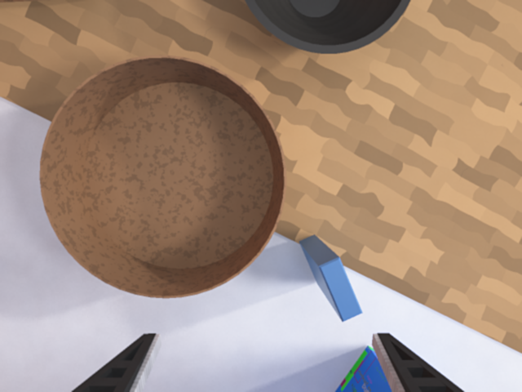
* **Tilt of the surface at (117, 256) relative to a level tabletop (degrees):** 87
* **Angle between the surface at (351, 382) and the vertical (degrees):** 0
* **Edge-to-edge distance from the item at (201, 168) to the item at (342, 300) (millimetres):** 25
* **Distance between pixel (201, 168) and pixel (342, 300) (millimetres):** 110
